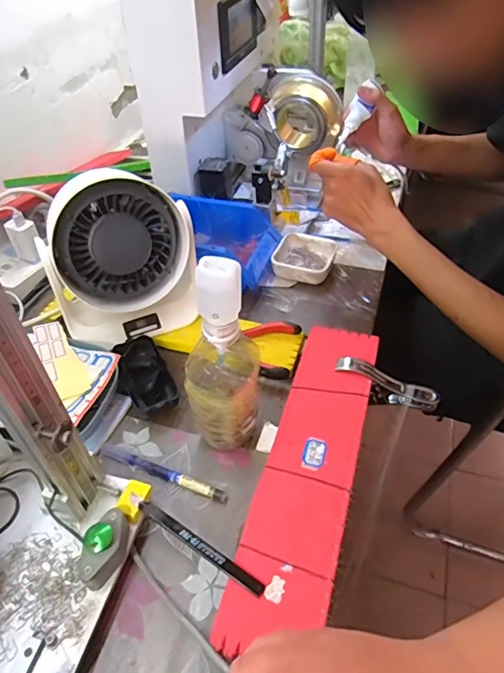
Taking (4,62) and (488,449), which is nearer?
(4,62)

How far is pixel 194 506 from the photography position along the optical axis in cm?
46.9

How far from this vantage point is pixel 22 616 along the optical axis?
386 millimetres

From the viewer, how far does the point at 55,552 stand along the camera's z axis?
1.377ft

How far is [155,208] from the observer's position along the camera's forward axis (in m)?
0.541

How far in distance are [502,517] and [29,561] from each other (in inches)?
41.09

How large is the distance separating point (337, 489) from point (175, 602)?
0.168m

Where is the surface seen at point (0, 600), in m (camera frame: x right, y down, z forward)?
(-0.204, 0.214, 0.394)

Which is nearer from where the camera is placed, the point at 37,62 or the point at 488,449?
the point at 37,62

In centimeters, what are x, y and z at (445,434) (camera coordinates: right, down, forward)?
(47.3, 23.9, 122.3)

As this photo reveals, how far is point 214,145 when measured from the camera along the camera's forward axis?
0.811 metres

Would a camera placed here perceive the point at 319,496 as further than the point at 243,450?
No

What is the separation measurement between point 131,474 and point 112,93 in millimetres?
818

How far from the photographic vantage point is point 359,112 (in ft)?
2.266

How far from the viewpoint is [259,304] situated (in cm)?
65.5

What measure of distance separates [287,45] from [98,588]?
1250mm

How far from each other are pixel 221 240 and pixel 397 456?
31.01 inches

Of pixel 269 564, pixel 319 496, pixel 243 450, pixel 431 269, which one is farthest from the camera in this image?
pixel 431 269

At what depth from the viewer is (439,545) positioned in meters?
1.072

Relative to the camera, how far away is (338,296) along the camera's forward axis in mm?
658

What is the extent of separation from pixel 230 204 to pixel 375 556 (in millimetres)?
787

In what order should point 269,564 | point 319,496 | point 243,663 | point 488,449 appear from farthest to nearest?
point 488,449 → point 319,496 → point 269,564 → point 243,663

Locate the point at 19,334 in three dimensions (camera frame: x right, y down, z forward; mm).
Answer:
(-154, -2, 317)
